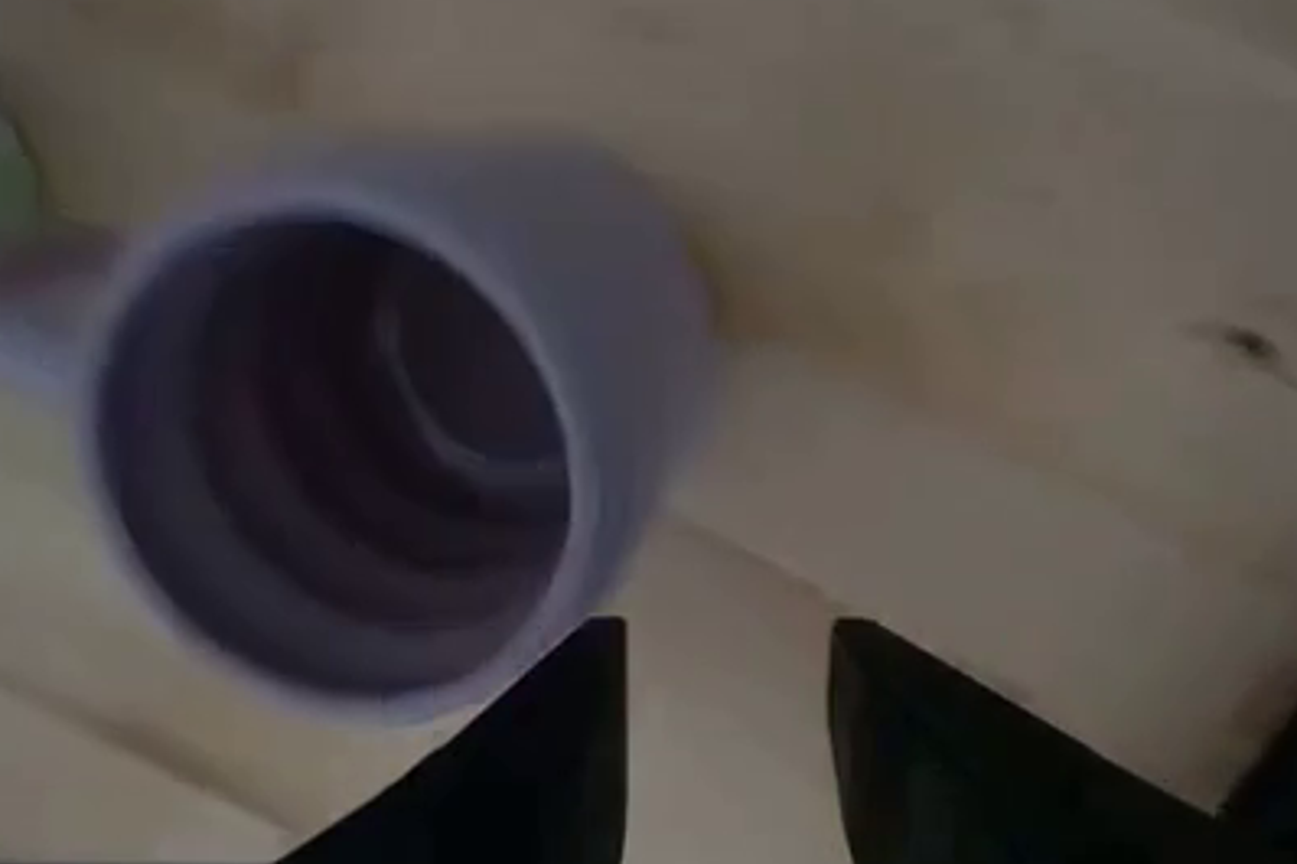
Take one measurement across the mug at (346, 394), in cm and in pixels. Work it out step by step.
Real span ≈ 7.4 cm
Opposite edges: (278, 171), (443, 710)
Apparent span = √((443 - 278)² + (710 - 171)²) = 564 px
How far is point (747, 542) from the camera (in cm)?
24.9
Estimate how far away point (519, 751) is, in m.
0.075
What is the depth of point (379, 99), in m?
0.234
